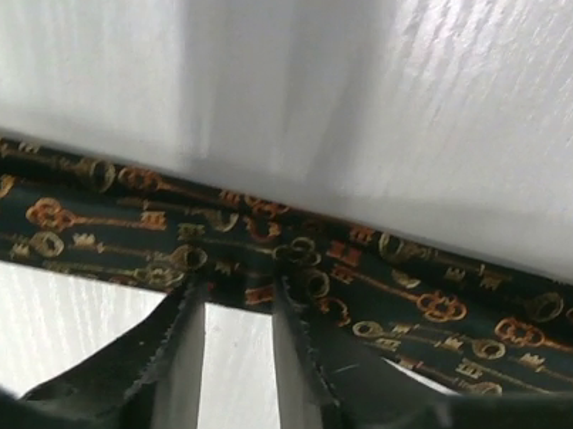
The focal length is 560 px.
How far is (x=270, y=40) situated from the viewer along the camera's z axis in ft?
0.422

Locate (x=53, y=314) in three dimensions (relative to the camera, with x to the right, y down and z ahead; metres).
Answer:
(-0.079, 0.034, 0.185)

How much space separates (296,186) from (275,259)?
0.020 m

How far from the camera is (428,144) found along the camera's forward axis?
14.3 centimetres

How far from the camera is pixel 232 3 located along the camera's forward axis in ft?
0.406

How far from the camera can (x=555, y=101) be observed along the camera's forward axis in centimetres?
13.6

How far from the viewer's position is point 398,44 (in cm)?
12.9

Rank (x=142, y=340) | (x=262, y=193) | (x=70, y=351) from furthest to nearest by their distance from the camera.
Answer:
(x=70, y=351) → (x=262, y=193) → (x=142, y=340)

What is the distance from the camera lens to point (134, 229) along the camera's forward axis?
150mm

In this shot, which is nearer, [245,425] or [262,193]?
[262,193]

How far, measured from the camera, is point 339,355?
0.109m

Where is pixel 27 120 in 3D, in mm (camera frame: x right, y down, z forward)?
(-66, -24, 141)

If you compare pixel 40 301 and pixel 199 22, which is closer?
pixel 199 22

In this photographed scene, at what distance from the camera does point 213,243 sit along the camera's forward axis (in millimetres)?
153

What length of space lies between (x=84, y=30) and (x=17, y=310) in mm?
103

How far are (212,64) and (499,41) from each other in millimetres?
62

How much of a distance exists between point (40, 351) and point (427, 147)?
149mm

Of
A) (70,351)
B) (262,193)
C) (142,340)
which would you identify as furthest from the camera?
(70,351)

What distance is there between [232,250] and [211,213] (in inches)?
0.49

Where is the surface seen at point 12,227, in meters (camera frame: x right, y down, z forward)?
(-0.076, 0.003, 0.151)

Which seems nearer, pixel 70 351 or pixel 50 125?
pixel 50 125

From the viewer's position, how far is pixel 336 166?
14.8 centimetres

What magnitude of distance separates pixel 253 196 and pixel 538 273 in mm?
83
